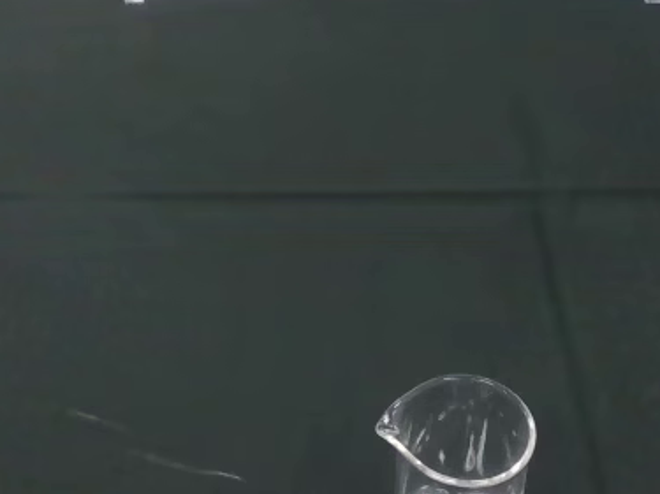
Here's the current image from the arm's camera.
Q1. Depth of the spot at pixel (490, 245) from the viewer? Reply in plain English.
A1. In camera coordinates, the spot at pixel (490, 245) has a depth of 0.754 metres.

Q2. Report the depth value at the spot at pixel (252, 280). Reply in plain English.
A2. The estimated depth of the spot at pixel (252, 280) from the camera is 0.731 metres.

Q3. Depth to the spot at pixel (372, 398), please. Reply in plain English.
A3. The z-distance from the camera to the spot at pixel (372, 398) is 0.651 metres.

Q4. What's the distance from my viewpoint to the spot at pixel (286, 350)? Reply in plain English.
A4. The camera sees the spot at pixel (286, 350) at a depth of 0.682 metres.

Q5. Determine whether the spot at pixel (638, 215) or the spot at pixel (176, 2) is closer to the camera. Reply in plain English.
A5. Of the spot at pixel (176, 2) and the spot at pixel (638, 215), the one nearer the lens is the spot at pixel (638, 215).

